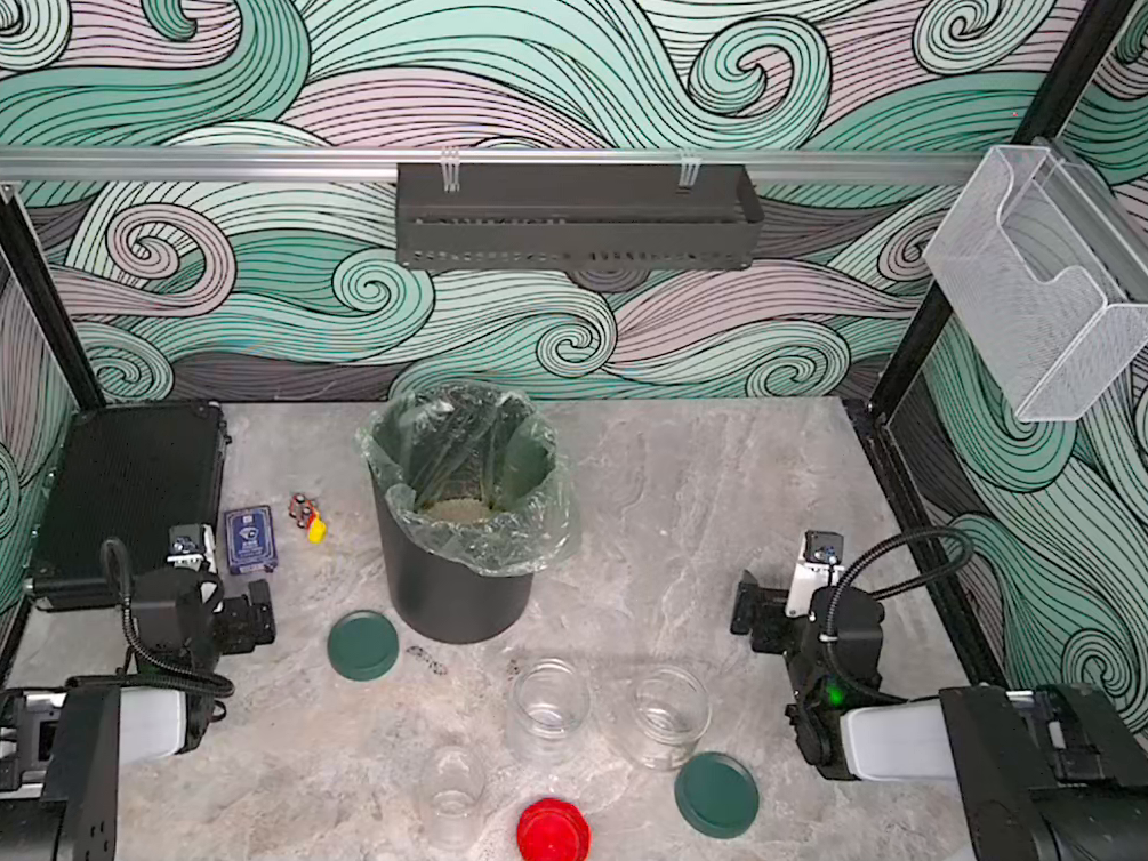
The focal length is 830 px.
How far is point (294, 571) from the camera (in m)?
1.055
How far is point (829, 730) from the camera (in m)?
0.709
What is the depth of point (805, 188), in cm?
101.9
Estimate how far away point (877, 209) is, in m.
1.037
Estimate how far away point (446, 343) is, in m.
1.192
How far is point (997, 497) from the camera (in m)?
1.032
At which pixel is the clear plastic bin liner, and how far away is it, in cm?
(475, 477), 100.9 cm
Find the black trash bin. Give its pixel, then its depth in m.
(438, 595), 0.960 m
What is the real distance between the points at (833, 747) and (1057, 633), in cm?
42.9
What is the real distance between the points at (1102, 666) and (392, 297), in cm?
92.7
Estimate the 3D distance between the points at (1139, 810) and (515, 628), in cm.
61.7
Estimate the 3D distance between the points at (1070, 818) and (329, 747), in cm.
66.0
